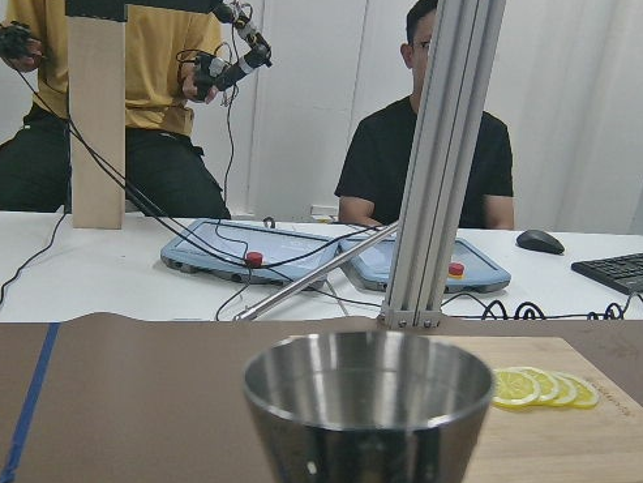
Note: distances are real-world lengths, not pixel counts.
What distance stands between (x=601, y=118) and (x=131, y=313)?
2224mm

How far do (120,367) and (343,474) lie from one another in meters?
0.438

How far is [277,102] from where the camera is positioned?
2524 mm

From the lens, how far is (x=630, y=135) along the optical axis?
2398mm

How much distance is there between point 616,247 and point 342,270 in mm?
783

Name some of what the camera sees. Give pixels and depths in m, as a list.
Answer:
- steel cup (367, 453): 0.176 m

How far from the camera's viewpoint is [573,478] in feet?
1.547

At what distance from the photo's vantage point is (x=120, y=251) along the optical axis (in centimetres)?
111.2

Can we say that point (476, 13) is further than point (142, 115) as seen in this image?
No

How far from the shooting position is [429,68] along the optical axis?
2.058 ft

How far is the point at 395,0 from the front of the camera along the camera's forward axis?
251.1 centimetres

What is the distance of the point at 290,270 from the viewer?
3.407 ft

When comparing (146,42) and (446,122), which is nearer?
(446,122)

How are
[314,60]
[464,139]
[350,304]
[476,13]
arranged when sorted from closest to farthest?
[476,13], [464,139], [350,304], [314,60]

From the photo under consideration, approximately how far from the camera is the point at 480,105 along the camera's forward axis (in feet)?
2.105

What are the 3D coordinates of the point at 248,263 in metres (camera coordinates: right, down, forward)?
(-0.124, 0.037, 1.023)

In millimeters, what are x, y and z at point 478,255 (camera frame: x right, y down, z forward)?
(318, 28, 1237)

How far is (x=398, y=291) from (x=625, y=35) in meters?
2.179
